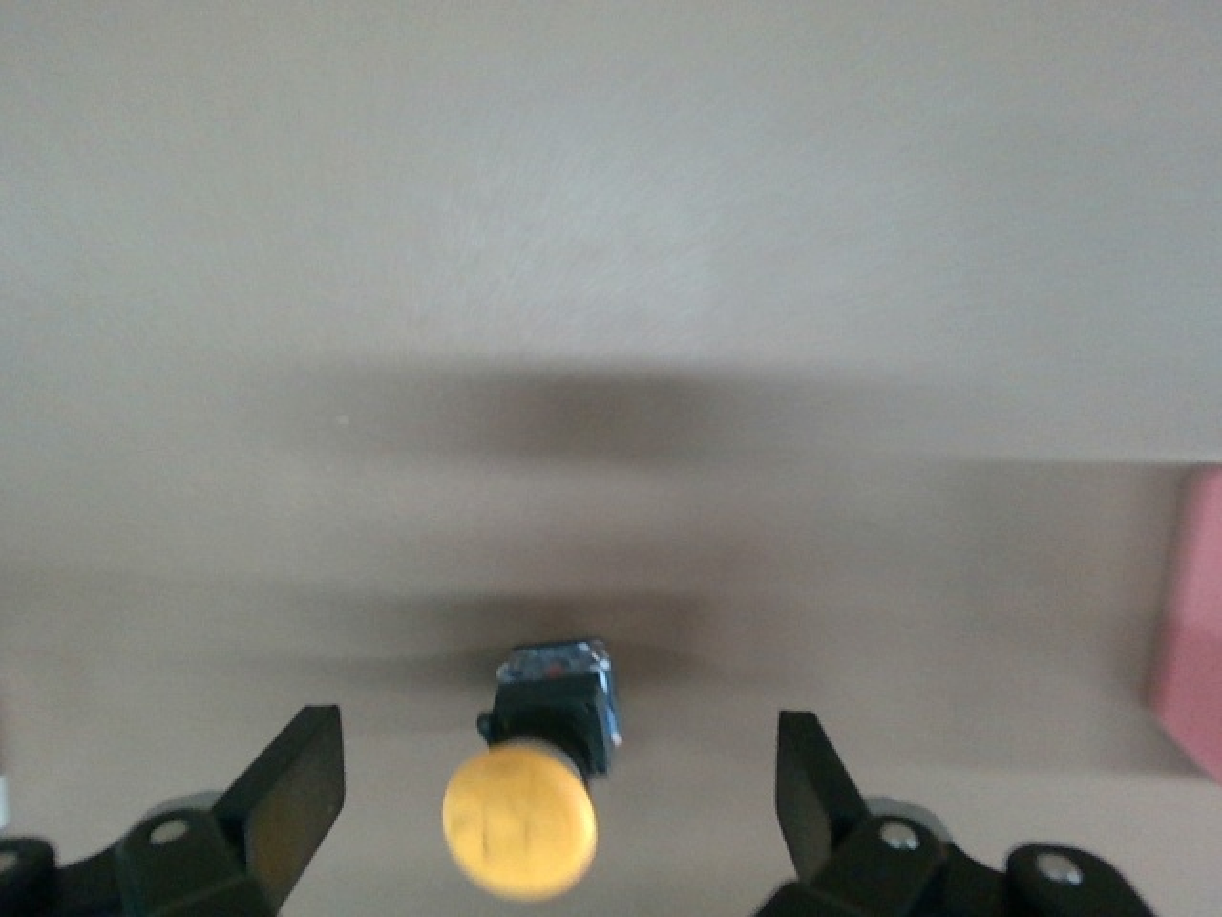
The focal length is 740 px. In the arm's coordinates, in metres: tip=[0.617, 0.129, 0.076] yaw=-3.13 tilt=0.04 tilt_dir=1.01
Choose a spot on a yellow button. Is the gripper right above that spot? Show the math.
Yellow button: at (527, 803)
Where the gripper would land: (586, 602)
Error right in the picture ≈ -0.010 m
Error up in the picture ≈ -0.023 m
Picture right, in the arm's axes = (cos(yaw), sin(yaw)) = (cos(-3.13), sin(-3.13)) = (-1.000, -0.012)
Picture up, in the arm's axes = (-sin(yaw), cos(yaw)) = (0.012, -1.000)
Move = error right * picture right + error up * picture up = -0.010 * (-1.000, -0.012) + (-0.023) * (0.012, -1.000) = (0.010, 0.023) m
Goal = tip + move = (0.617, 0.129) + (0.010, 0.023) = (0.627, 0.152) m
Length of the move = sqrt(0.010^2 + 0.023^2) = 0.025 m
Lined up (within 0.02 m)? 0.025 >= 0.02, so no
